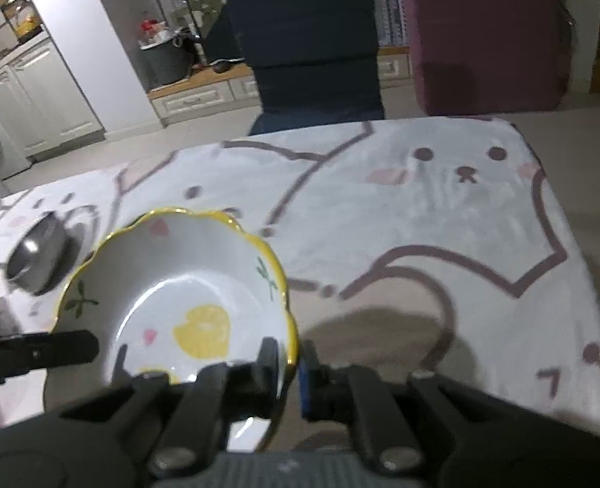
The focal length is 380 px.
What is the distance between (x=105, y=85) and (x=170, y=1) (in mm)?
653

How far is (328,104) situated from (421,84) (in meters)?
0.755

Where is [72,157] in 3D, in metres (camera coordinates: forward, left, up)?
(2.324, 1.596, 0.630)

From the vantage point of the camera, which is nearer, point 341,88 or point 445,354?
point 445,354

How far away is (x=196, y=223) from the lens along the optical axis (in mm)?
163

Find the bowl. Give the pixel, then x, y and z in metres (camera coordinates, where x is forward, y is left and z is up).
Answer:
[185,303], at (0.173, 0.054, -0.027)

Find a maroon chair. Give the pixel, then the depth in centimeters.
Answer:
(487,36), 135.8 centimeters

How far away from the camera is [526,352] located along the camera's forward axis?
243 mm

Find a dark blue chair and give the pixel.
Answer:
(313, 46)

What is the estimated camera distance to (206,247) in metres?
0.168

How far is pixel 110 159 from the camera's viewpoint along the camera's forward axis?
6.956ft

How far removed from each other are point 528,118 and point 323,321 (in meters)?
1.820

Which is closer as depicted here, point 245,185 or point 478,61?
point 245,185

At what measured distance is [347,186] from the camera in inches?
15.46

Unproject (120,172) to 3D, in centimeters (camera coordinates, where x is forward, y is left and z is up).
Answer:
(52.2, 26.6, 10.9)

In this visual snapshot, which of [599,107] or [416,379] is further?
[599,107]

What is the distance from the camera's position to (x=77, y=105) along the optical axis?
6.940 feet

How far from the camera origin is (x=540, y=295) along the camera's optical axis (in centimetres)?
26.8

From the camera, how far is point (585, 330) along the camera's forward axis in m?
0.238

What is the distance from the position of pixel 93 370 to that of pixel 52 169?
2792 millimetres

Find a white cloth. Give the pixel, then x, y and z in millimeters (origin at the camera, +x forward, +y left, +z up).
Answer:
(441, 220), at (339, -131, 22)
